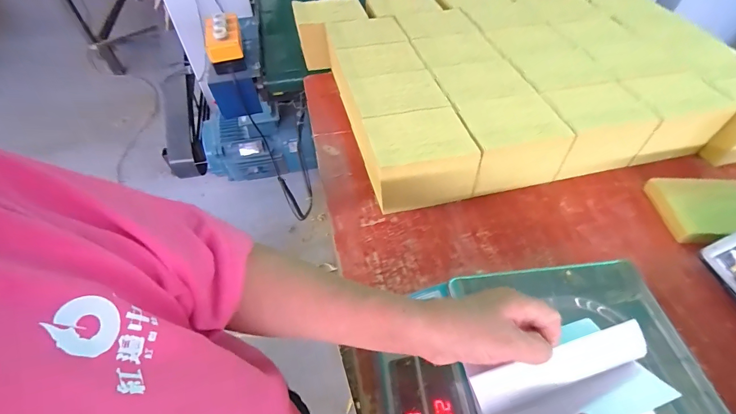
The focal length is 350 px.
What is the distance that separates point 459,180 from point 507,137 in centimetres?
9.9

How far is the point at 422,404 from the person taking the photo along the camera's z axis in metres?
0.37

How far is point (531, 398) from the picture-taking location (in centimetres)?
30.6

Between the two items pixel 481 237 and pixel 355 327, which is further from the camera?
pixel 481 237

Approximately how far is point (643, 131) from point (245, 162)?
1246 mm

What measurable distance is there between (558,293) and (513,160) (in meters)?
0.23

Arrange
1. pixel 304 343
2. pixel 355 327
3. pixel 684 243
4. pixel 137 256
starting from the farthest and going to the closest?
1. pixel 304 343
2. pixel 684 243
3. pixel 355 327
4. pixel 137 256

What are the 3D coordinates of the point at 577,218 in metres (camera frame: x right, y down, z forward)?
(0.350, 0.020, 0.587)

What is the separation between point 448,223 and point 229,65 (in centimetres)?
59.4

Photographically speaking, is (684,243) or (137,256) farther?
(684,243)

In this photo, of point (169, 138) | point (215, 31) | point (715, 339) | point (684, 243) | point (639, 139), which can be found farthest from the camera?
point (169, 138)

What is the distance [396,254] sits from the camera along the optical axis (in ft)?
1.79

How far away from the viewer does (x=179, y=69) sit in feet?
4.71

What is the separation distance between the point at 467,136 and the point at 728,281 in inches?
16.44

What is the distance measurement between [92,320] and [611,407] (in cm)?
36.4

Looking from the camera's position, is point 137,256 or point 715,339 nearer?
point 137,256

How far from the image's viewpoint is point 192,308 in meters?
0.27

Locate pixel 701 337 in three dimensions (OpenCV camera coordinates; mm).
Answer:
(448, 175, 473)

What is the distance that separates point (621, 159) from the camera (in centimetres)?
64.8

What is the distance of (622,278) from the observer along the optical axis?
0.41 metres

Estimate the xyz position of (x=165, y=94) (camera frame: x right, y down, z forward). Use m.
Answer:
(-0.920, -0.512, 1.602)

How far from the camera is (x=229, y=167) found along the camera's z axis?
4.675ft

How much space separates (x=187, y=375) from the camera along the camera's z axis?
0.21 meters
